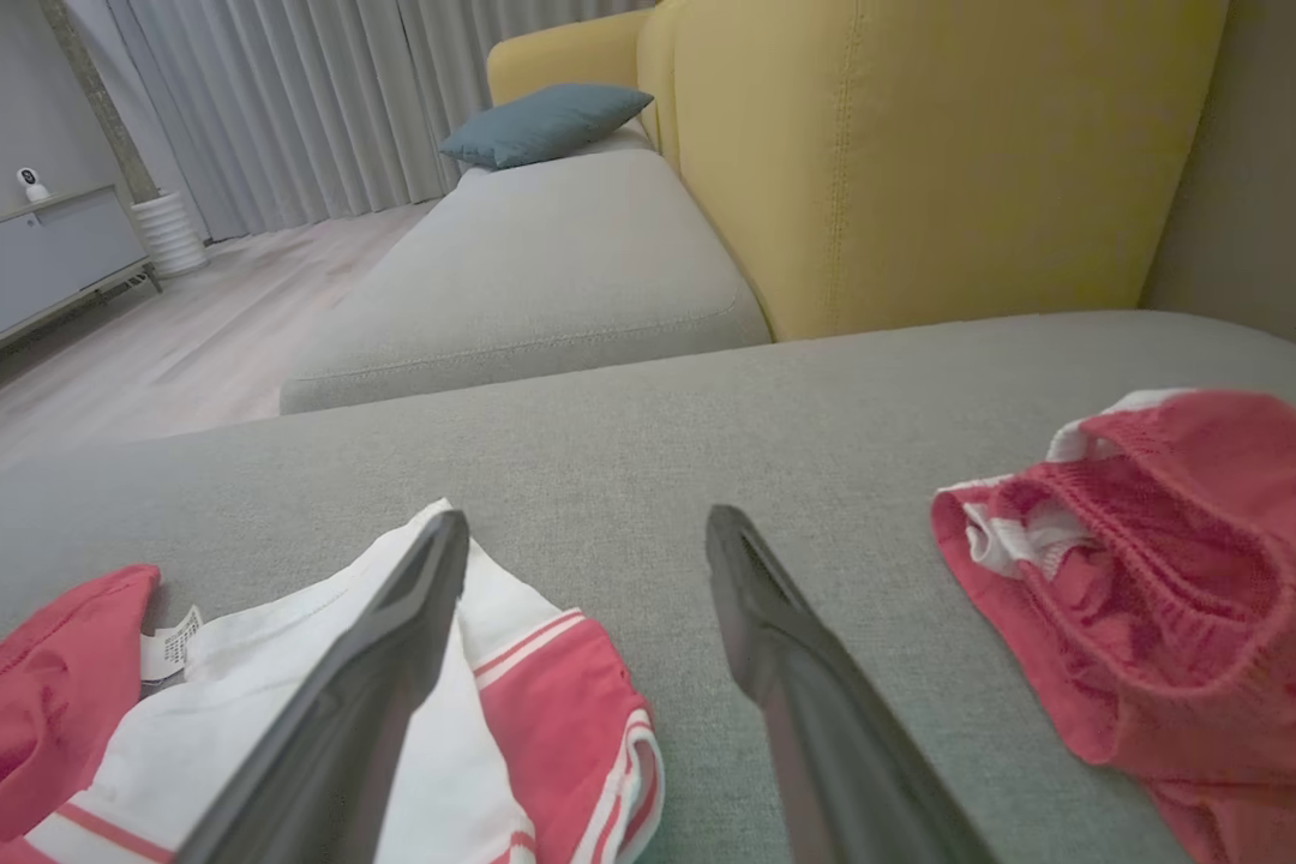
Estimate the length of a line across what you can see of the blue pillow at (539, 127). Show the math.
Physical size ≈ 53.0 cm
Edge pixels: (456, 159), (636, 90)
Apparent size = √((636 - 456)² + (159 - 90)²) = 193 px
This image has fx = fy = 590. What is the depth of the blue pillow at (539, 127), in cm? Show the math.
Distance = focal length · physical size / apparent size = 590 · 53.0 / 193 = 162.0 cm
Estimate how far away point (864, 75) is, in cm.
42.7
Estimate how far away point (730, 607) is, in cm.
9.0
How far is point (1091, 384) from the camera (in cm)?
31.8
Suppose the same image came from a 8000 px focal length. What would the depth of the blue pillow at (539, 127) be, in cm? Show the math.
Distance = focal length · physical size / apparent size = 8000 · 53.0 / 193 = 2196.9 cm
